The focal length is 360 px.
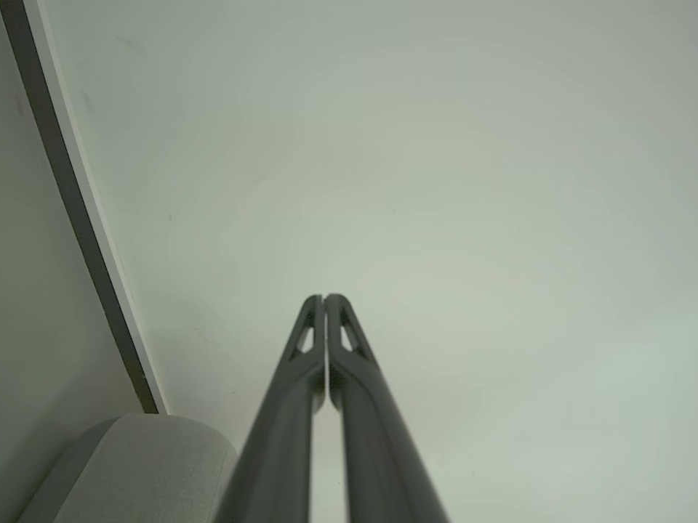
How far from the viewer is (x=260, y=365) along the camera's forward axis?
838 mm

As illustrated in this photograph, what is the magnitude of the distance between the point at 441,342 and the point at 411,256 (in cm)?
23.8

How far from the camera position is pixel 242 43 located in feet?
1.73

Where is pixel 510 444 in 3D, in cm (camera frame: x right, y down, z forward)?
(45.6, 52.0, 100.8)

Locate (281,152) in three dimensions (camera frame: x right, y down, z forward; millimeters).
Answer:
(-115, -188, 606)

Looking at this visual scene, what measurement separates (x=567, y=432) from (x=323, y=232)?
0.89 meters

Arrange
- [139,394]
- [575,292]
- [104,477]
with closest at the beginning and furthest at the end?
[104,477] → [575,292] → [139,394]

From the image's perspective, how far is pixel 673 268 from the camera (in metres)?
0.74

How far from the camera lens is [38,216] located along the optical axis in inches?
22.36

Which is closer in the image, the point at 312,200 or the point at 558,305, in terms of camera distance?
the point at 312,200

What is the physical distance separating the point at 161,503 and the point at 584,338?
0.90 m

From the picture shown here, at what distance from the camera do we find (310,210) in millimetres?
659

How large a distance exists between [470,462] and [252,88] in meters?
1.12

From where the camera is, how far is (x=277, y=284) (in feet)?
2.40

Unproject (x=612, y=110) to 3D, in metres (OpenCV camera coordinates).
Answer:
(0.424, -0.244, 0.601)

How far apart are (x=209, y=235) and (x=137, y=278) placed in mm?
204

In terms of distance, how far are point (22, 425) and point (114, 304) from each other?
11.06 inches

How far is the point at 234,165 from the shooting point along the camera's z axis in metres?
0.61

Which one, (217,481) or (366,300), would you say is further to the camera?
(366,300)

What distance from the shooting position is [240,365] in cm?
84.0

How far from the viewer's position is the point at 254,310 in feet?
2.50

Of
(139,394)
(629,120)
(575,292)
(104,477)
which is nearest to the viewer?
(104,477)
